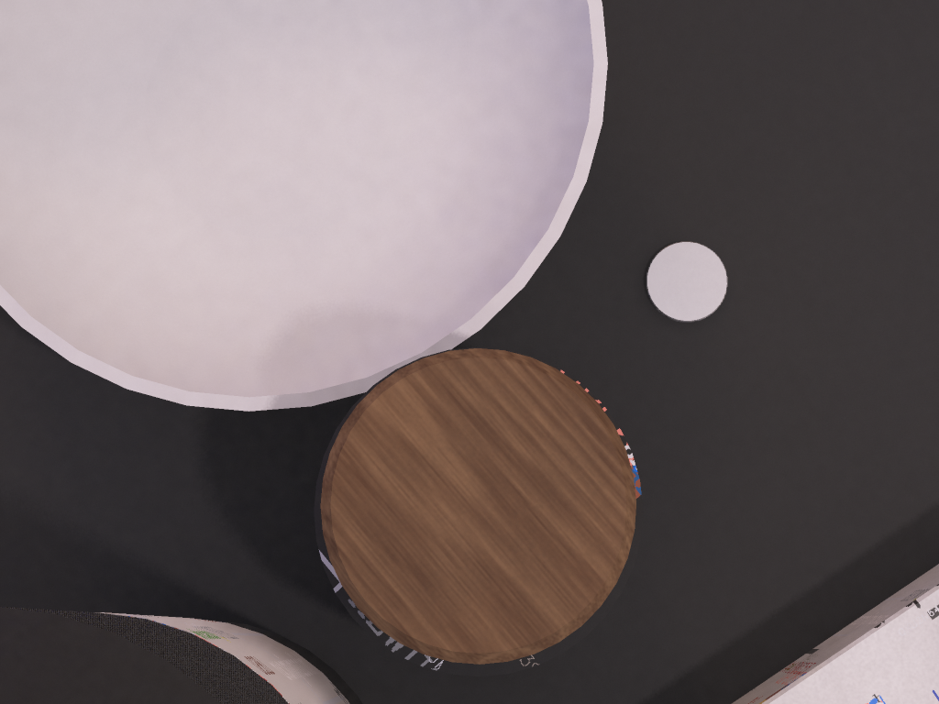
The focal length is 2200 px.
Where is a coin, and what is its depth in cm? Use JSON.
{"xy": [686, 281], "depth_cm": 51.2}
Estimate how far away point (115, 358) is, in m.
0.47
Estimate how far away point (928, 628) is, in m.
0.46
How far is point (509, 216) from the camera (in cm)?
49.0
